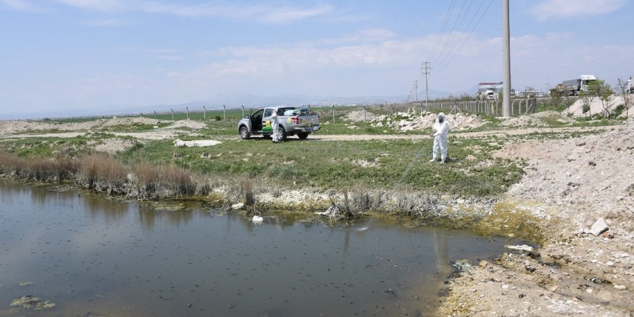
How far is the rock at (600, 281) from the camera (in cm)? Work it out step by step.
Endpoints: (590, 278), (611, 284)
Actual size ≈ 37.6 cm
Apparent size = √((611 - 590)² + (284 - 278)²) = 22 px
Focal length ≈ 500 px
Depth = focal length × actual size / apparent size = 500 × 37.6 / 22 = 854.5 cm
